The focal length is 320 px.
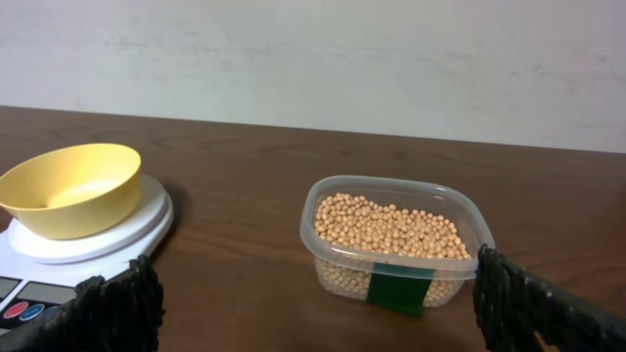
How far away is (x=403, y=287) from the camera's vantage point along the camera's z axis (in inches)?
10.14

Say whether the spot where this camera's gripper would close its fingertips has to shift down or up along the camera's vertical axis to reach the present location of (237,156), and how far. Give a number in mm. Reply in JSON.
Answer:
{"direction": "up", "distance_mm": 63}

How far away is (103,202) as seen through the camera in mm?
279

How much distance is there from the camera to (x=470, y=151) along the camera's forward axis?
1.852ft

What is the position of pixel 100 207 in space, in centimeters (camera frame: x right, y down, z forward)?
(-18.5, 3.0, 27.9)

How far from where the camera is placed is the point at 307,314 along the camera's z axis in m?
0.28

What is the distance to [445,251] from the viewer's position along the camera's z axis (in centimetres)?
27.5

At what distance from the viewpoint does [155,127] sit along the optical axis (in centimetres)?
61.0

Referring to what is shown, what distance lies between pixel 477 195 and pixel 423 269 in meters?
0.26

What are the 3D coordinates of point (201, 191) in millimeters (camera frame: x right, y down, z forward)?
(-146, 23, 432)

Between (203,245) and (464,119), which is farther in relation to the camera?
(464,119)

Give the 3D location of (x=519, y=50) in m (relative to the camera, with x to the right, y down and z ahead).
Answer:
(0.344, -0.203, 0.514)

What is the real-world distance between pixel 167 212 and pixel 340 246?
0.681 feet

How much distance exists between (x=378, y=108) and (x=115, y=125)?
19.87 inches

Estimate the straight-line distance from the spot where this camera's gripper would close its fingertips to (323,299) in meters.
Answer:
0.21

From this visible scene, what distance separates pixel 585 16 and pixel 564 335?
2.045 ft

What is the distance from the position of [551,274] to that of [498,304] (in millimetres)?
316

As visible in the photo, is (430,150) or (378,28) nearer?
(378,28)

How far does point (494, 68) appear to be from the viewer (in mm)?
533

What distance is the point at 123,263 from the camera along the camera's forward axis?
0.29 metres

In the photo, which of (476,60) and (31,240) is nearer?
(31,240)

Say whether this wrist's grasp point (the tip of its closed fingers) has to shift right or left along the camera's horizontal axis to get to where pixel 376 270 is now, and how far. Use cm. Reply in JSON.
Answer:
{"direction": "right", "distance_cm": 5.1}

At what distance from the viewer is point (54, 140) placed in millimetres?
552

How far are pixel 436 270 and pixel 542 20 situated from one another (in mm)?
485

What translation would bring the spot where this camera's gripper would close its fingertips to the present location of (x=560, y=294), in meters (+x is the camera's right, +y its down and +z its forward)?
(0.056, -0.008, -0.025)

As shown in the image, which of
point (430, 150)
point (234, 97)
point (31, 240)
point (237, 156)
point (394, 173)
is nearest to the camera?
point (31, 240)

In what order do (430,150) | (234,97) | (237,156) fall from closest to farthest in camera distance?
(237,156) < (430,150) < (234,97)
